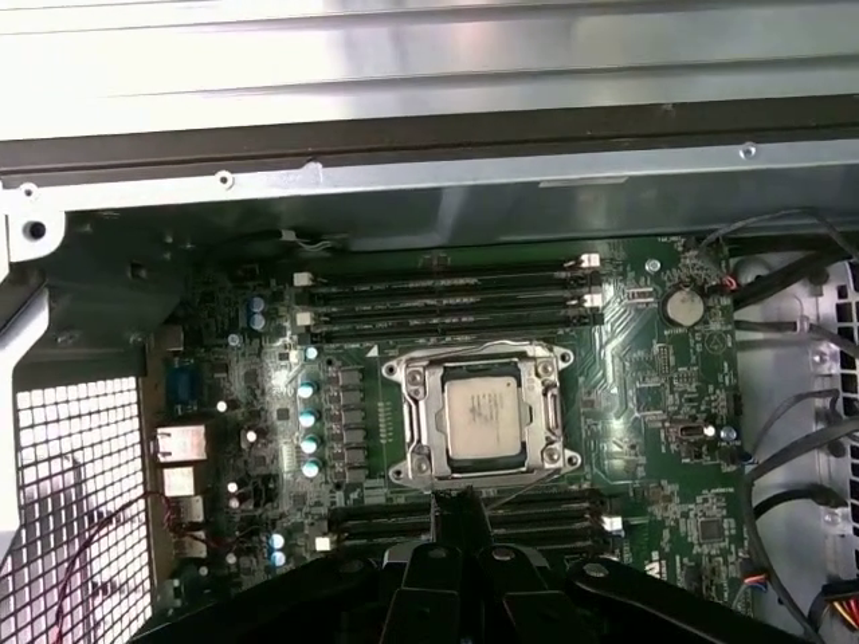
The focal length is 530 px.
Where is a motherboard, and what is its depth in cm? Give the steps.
Pixel: (553, 376)
Opposite edges: (161, 425), (738, 418)
Size in pixels = √((738 - 161)² + (425 - 418)²) = 577 px
Actual size ≈ 30.2 cm
Depth = focal length · actual size / size in pixels = 530 · 30.2 / 577 = 27.7 cm
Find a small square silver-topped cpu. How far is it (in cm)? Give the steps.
Pixel: (481, 405)
Opposite edges: (480, 377), (485, 457)
Size in pixels = √((485 - 480)² + (457 - 377)²) = 80 px
Actual size ≈ 4.2 cm
Depth = focal length · actual size / size in pixels = 530 · 4.2 / 80 = 27.8 cm
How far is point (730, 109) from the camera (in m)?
0.14
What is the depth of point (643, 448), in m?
0.29
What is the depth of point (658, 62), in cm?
31.3
